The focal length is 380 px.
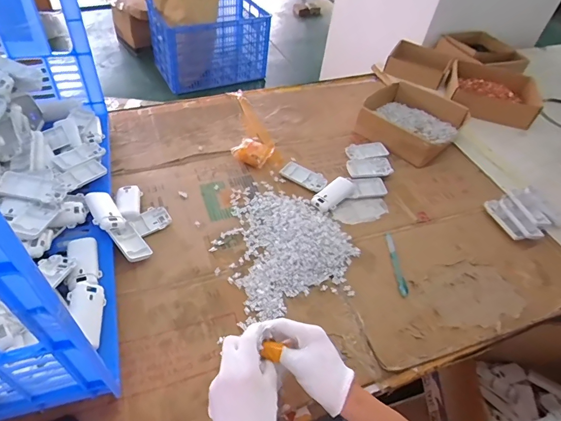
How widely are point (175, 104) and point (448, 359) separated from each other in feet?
2.59

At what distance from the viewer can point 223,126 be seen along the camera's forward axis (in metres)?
0.87

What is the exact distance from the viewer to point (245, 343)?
1.413ft

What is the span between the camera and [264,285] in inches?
24.05

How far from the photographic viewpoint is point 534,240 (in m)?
0.71

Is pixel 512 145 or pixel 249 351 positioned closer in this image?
pixel 249 351

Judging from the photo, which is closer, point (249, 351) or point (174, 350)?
point (249, 351)

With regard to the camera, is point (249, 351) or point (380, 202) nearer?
point (249, 351)

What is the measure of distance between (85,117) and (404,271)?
70.7 cm

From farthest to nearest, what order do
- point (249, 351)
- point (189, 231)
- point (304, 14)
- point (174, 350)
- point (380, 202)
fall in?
point (304, 14) > point (380, 202) > point (189, 231) > point (174, 350) > point (249, 351)

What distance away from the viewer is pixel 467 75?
103.1cm

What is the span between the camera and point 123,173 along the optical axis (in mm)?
749

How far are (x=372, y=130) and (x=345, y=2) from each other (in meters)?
0.72

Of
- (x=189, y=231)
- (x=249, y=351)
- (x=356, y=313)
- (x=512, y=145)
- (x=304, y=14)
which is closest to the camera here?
(x=249, y=351)

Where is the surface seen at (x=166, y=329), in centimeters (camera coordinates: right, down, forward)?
(-16.9, 17.6, 55.0)

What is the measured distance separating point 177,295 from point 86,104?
0.49 meters

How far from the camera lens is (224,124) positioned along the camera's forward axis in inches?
34.26

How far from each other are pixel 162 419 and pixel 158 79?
1.96 m

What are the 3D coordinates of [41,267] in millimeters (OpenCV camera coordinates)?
(-346, 83, 525)

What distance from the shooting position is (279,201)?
0.72 metres

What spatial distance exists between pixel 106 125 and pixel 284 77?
148.4cm

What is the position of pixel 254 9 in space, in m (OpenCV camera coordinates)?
(-0.146, -1.104, 2.060)

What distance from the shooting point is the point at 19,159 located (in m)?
0.64
